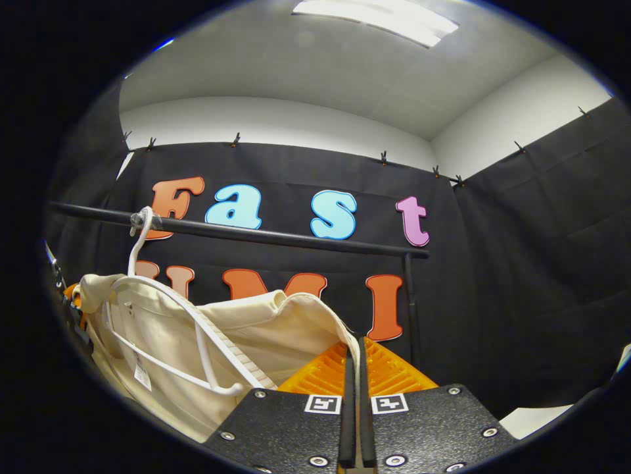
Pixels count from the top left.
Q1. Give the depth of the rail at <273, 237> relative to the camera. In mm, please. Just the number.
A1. 264

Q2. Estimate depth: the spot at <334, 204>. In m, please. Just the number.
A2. 0.925

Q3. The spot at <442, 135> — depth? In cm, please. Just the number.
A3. 189.9

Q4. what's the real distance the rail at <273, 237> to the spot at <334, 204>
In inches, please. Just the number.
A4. 27.3

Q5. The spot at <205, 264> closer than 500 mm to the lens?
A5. no

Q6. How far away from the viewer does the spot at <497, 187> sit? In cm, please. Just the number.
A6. 92.4

